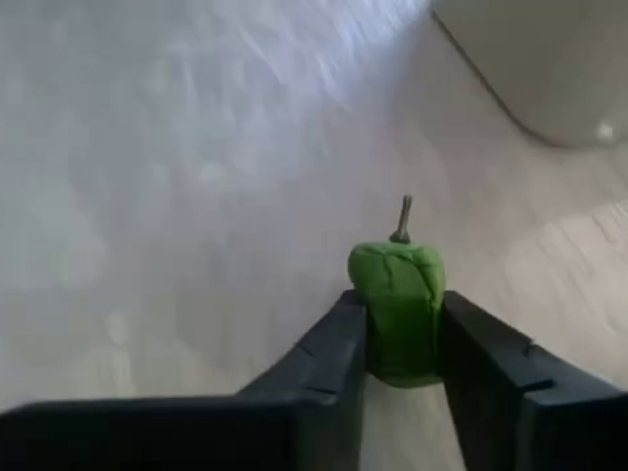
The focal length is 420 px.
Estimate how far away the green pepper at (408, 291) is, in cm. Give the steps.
Real span ≈ 2.0 cm
Endpoints: (362, 301), (444, 285)
Span in the image = √((444 - 362)² + (301 - 285)²) = 84 px
Depth = focal length × real span / span in the image = 420 × 2.0 / 84 = 10.0 cm
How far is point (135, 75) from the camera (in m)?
0.164
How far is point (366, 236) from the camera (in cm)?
13.9
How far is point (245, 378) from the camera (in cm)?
10.9
